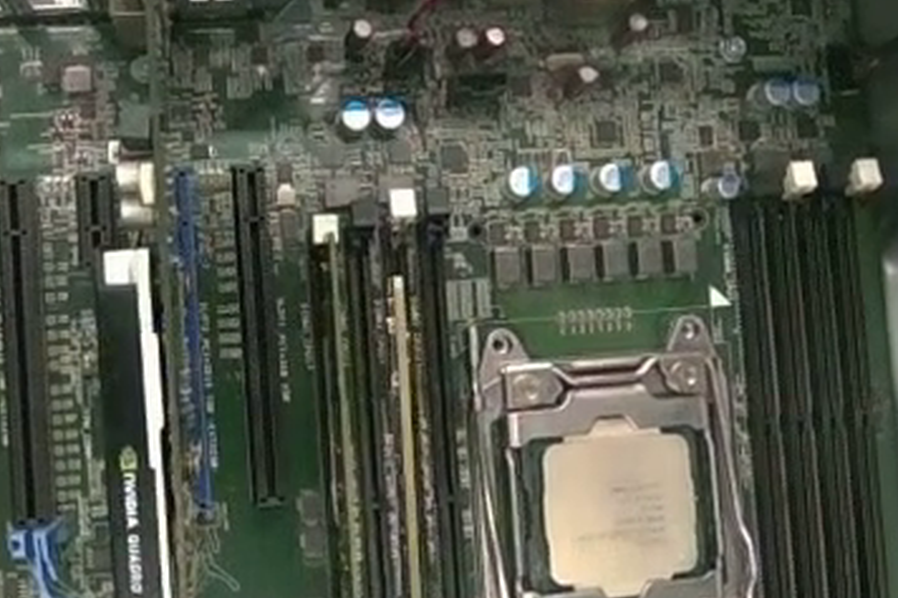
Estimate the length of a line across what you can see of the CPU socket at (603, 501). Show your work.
Physical size ~ 7.6 cm
Endpoints: (479, 512), (738, 491)
Size in the image = sqrt((738 - 479)**2 + (512 - 491)**2) = 260 px
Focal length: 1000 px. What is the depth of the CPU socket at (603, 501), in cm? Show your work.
Distance = focal length * physical size / size in the image = 1000 * 7.6 / 260 = 29.2 cm
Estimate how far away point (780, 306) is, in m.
0.289
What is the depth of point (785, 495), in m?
0.289
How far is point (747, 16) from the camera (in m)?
0.297
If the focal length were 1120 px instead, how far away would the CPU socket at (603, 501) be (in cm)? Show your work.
Distance = focal length * physical size / size in the image = 1120 * 7.6 / 260 = 32.7 cm
